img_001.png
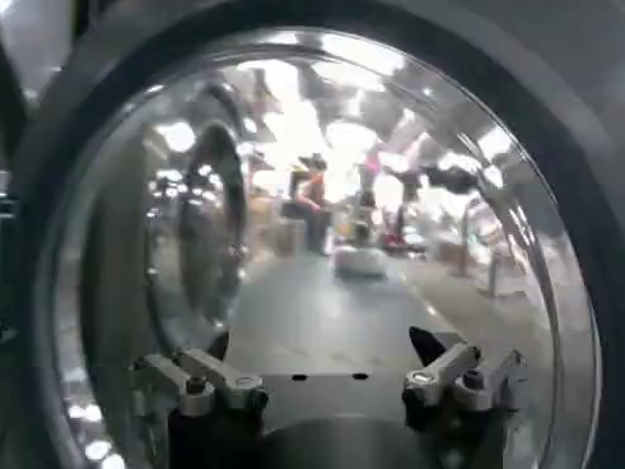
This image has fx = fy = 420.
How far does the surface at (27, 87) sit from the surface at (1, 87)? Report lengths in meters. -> 0.027 m
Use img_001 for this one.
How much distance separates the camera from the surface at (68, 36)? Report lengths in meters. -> 0.446 m
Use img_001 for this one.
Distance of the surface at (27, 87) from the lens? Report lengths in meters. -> 0.388 m
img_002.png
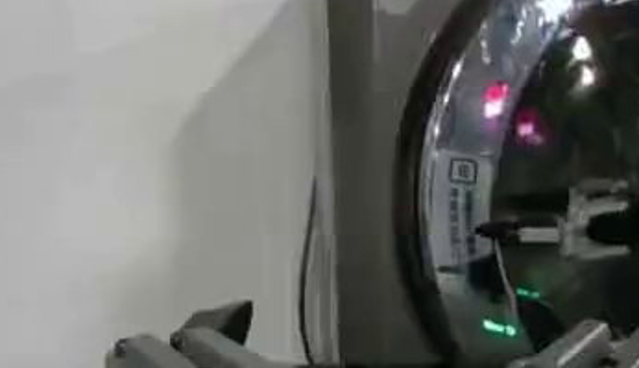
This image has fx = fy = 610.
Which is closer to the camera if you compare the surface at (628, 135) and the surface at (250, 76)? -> The surface at (628, 135)
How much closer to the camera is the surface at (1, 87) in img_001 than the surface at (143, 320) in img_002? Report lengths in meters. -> 1.063 m
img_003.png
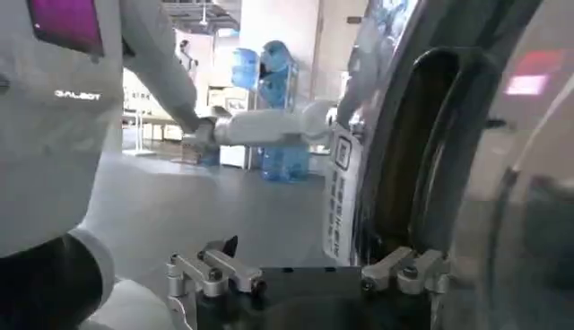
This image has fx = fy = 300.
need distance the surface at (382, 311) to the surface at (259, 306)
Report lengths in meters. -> 0.050 m
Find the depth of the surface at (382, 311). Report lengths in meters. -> 0.119 m
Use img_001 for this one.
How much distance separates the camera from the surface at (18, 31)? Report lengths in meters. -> 0.377 m
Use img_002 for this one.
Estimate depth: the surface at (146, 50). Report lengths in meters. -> 1.433 m
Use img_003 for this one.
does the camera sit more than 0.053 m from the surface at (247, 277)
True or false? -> True
